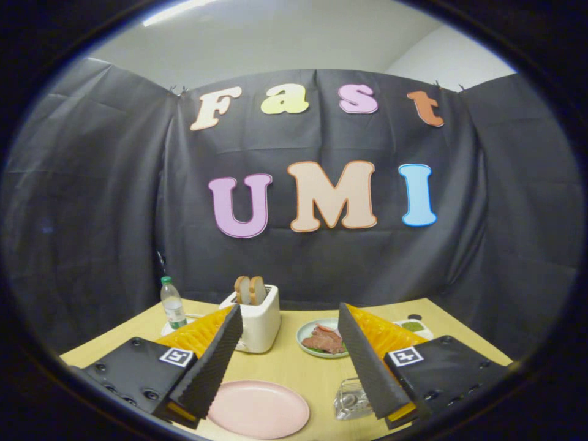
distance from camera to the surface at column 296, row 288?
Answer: 80.0 cm
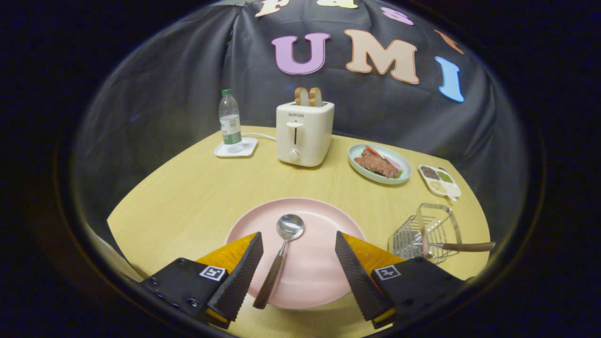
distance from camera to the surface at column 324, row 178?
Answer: 37.8 cm
